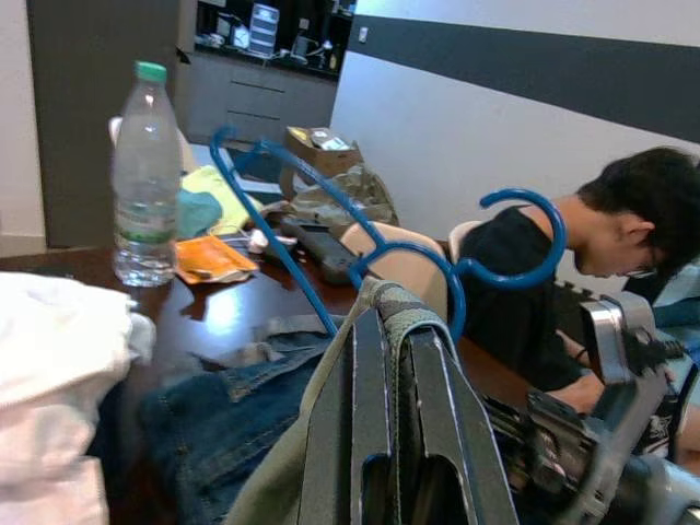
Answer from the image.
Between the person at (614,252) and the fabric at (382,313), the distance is 82 cm.
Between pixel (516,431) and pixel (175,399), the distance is 22 cm.
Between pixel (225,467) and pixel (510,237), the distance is 67 cm.
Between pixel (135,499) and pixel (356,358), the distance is 28 cm.
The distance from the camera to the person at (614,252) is 79 cm.
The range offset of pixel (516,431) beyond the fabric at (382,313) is 14 cm.
